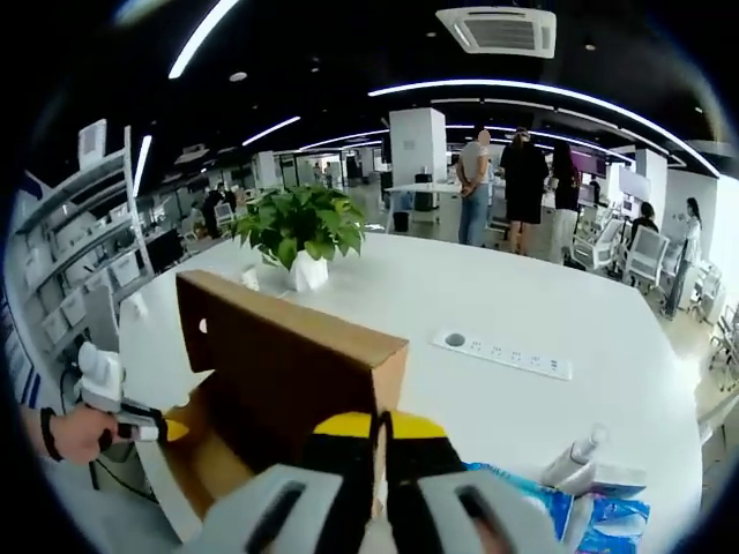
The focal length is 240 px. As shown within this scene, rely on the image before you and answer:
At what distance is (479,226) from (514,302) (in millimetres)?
2246

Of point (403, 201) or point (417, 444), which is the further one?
point (403, 201)

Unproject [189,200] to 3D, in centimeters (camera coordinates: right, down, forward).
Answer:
(-471.4, -240.8, 429.7)

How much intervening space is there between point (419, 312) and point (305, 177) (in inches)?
248.94

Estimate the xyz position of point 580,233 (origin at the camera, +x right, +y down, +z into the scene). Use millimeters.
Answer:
(2419, -770, 2133)

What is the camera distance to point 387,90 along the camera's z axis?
9.918 ft

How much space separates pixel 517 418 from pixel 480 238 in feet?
8.67

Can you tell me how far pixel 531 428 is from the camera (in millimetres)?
273

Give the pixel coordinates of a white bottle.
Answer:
(573, 463)

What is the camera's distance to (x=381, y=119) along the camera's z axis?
4811 millimetres

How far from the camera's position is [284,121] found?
391.6 centimetres

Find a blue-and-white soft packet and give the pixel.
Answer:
(576,514)

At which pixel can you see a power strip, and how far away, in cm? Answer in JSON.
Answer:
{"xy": [508, 353], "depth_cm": 41.7}

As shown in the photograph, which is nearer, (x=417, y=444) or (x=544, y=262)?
(x=417, y=444)

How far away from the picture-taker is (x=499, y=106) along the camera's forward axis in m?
3.59

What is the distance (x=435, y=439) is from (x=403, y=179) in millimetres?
5691

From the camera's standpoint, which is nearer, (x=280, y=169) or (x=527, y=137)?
(x=527, y=137)

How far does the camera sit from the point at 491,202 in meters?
2.63

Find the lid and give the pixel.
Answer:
[290,368]

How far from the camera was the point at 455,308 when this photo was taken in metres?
0.56

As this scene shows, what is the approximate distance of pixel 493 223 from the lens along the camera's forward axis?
2713 millimetres
